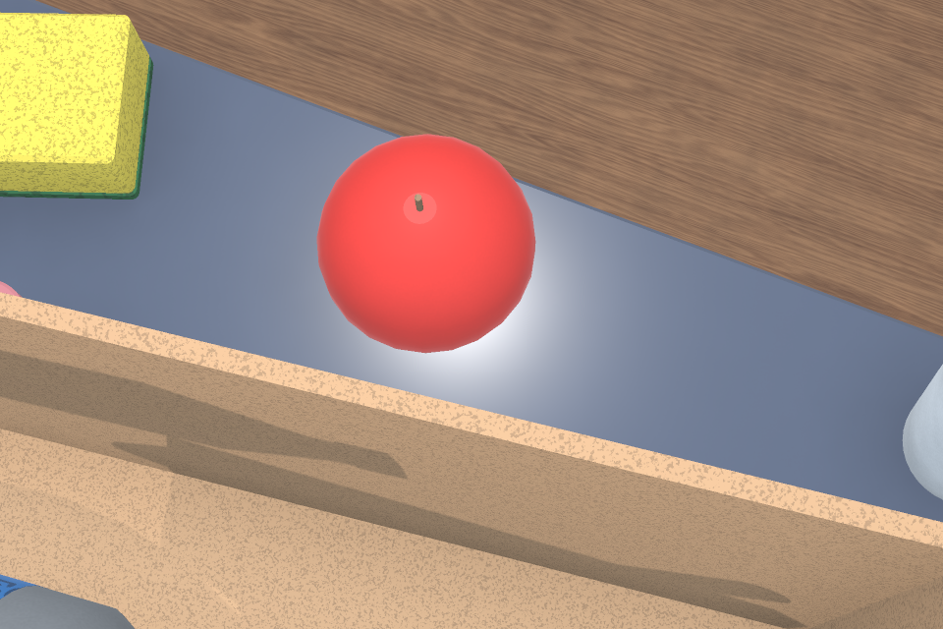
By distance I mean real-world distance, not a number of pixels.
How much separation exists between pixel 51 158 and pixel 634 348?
0.235 metres

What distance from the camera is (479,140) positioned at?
1.587 meters

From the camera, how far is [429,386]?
0.553 m

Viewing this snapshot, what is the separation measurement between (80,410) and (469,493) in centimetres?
13.0

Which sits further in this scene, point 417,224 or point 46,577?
point 46,577

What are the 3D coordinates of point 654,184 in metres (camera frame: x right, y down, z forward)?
(0.201, -0.143, 1.566)

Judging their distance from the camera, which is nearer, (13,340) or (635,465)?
(635,465)

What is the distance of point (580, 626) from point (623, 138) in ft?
3.649

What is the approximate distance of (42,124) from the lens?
0.546 m

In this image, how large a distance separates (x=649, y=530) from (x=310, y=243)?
23.2cm

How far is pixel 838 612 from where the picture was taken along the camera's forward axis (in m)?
0.447

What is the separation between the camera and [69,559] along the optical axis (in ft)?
1.756

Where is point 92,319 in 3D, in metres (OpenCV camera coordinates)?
(-0.089, 0.001, 0.334)

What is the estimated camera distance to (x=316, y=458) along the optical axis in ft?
1.374

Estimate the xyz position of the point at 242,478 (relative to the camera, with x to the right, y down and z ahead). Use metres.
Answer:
(-0.081, 0.058, 0.506)

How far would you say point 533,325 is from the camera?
55.9cm

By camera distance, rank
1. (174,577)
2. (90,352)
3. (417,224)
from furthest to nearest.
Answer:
(174,577), (417,224), (90,352)

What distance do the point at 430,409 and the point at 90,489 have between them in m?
0.260

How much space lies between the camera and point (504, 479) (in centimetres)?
37.1

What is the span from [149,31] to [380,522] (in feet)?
4.036

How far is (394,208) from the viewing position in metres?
0.495

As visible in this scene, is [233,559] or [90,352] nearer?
[90,352]

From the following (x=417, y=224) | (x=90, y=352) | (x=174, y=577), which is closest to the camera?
(x=90, y=352)
